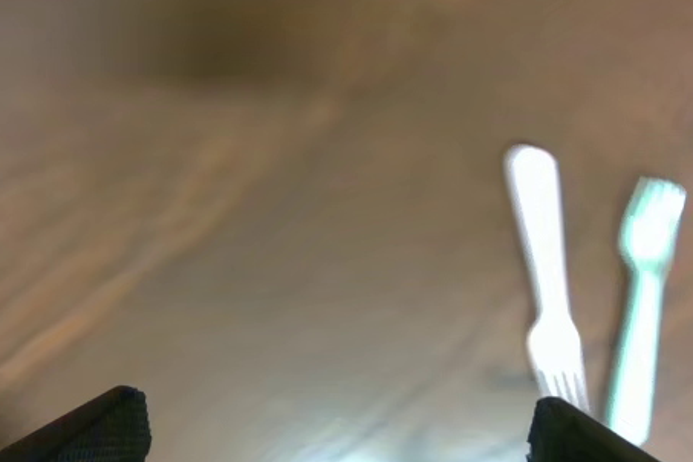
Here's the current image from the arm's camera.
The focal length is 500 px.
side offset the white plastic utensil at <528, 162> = 0.12 metres right
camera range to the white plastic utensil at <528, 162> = 0.31 metres
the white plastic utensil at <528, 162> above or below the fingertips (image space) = above
